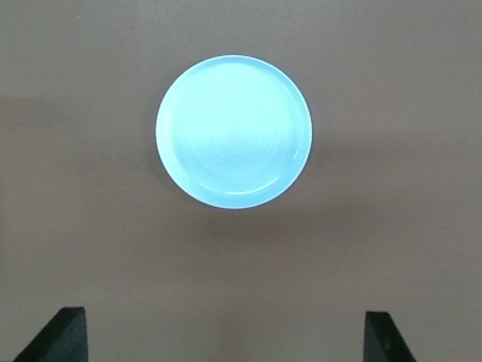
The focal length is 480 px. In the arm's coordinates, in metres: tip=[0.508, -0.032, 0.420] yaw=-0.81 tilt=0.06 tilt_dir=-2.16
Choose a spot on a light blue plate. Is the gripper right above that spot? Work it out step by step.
Light blue plate: pixel (235, 126)
Going straight down, the gripper lands at: (244, 139)
Gap right in the picture: about -0.011 m
Gap up in the picture: about 0.016 m
Picture right, in the arm's axes = (cos(yaw), sin(yaw)) = (cos(-0.81), sin(-0.81)) = (0.689, -0.724)
Picture up, in the arm's axes = (-sin(yaw), cos(yaw)) = (0.724, 0.689)
Move = gap right * picture right + gap up * picture up = -0.011 * (0.689, -0.724) + 0.016 * (0.724, 0.689) = (0.004, 0.019) m
Target = tip + move = (0.508, -0.032) + (0.004, 0.019) = (0.512, -0.013) m
Length of the move = sqrt(0.004^2 + 0.019^2) = 0.019 m
Lined up (within 0.02 m)? 0.019 < 0.02, so yes
